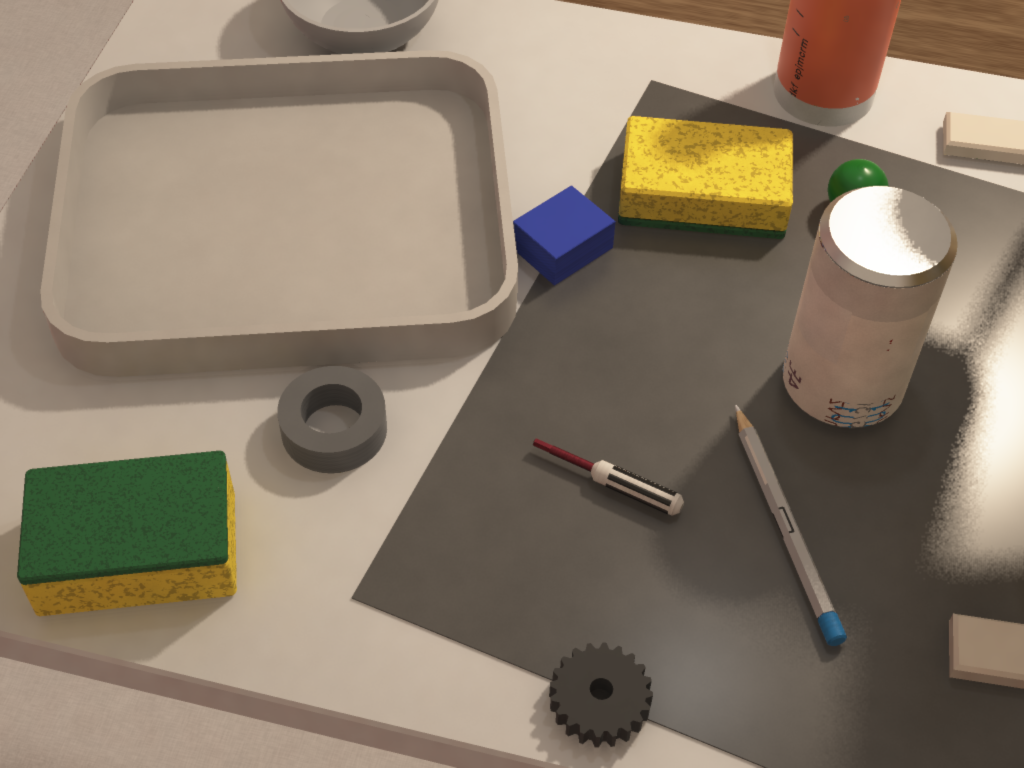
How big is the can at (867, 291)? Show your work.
Actual span: about 13.2 cm
Opposite edges: (820, 421), (905, 190)
Apparent span = sqrt((905 - 820)^2 + (421 - 190)^2) = 246 px
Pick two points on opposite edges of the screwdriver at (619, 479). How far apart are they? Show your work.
Actual span: about 8.4 cm
Opposite edges: (534, 442), (681, 507)
Apparent span = sqrt((681 - 534)^2 + (507 - 442)^2) = 161 px
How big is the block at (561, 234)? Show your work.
Actual span: about 5.1 cm
Opposite edges: (525, 258), (600, 210)
Apparent span = sqrt((600 - 525)^2 + (258 - 210)^2) = 89 px
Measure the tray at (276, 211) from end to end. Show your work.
Actual span: about 25.8 cm
Opposite edges: (50, 224), (509, 198)
Apparent span = sqrt((509 - 50)^2 + (224 - 198)^2) = 460 px
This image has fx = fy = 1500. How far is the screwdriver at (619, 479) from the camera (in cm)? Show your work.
Distance = focal length * actual span / apparent span = 1500 * 8.4 / 161 = 78.3 cm
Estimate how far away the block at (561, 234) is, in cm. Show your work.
Distance = focal length * actual span / apparent span = 1500 * 5.1 / 89 = 86.0 cm
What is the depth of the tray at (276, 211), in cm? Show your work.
Distance = focal length * actual span / apparent span = 1500 * 25.8 / 460 = 84.1 cm
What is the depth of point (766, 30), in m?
1.286
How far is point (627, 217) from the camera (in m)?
0.881
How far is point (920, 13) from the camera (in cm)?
123.5
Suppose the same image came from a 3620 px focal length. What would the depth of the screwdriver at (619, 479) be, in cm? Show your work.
Distance = focal length * actual span / apparent span = 3620 * 8.4 / 161 = 188.9 cm
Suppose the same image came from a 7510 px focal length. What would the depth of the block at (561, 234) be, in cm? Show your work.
Distance = focal length * actual span / apparent span = 7510 * 5.1 / 89 = 430.3 cm
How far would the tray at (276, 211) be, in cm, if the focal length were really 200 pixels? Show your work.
Distance = focal length * actual span / apparent span = 200 * 25.8 / 460 = 11.2 cm
